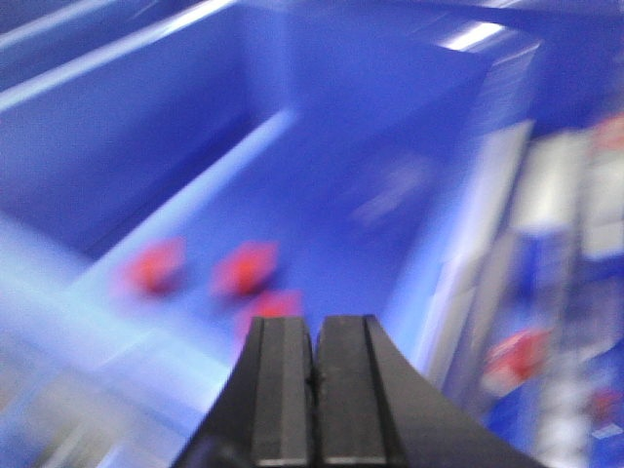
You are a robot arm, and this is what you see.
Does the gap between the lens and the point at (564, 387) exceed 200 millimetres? yep
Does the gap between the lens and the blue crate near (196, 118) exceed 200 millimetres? yep
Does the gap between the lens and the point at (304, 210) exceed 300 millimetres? yep
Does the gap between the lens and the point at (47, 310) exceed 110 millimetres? yep
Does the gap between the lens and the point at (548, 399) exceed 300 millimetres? yep
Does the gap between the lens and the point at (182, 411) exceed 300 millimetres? nope
